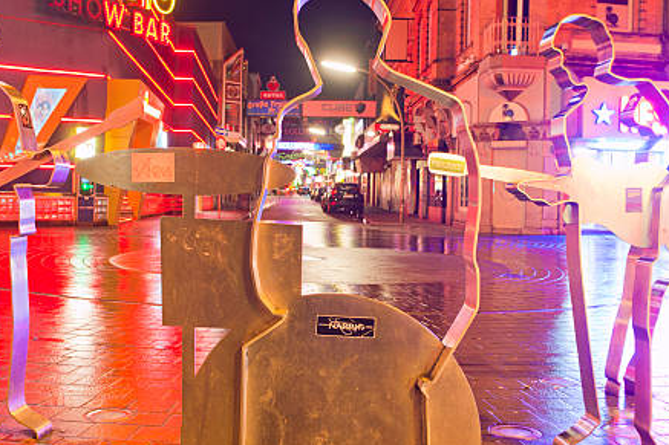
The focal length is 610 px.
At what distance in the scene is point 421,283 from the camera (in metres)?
9.83

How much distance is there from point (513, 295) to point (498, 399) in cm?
463

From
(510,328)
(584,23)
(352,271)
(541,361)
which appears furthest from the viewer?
(352,271)

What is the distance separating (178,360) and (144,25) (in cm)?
2403

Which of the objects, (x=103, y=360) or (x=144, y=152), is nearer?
(x=144, y=152)

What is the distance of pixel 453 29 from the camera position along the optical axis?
25406mm

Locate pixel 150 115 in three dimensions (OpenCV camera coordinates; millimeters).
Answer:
(-1179, -687, 3814)

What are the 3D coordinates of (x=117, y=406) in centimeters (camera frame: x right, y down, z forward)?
(-145, 122, 401)

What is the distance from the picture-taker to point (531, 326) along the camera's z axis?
687cm

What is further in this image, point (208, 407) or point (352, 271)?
point (352, 271)

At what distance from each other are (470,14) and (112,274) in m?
17.8

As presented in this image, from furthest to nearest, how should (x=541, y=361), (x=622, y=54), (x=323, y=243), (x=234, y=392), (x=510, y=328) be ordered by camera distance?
1. (x=622, y=54)
2. (x=323, y=243)
3. (x=510, y=328)
4. (x=541, y=361)
5. (x=234, y=392)

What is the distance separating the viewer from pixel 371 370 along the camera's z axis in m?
2.45

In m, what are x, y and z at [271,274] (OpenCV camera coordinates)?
(-0.26, 0.21, 2.46)

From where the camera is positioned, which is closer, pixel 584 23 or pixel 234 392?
pixel 234 392

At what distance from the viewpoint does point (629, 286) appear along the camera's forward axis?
394 cm

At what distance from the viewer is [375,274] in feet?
35.1

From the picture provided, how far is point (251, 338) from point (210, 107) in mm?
56897

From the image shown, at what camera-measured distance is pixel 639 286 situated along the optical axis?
3.71 meters

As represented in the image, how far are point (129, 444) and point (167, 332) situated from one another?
108 inches

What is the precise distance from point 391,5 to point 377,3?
43.5 metres

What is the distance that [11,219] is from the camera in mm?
20934

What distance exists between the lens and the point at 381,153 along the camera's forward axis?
133 feet
